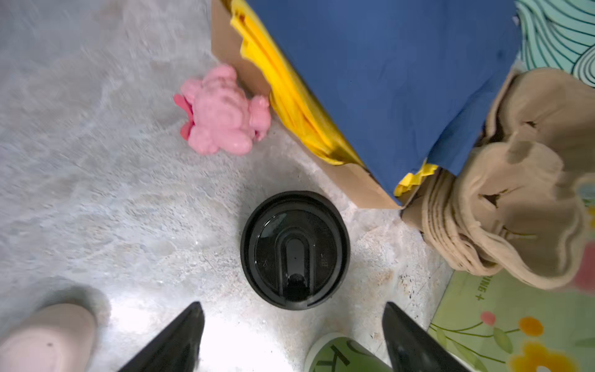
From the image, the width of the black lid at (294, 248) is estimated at 0.087 metres.
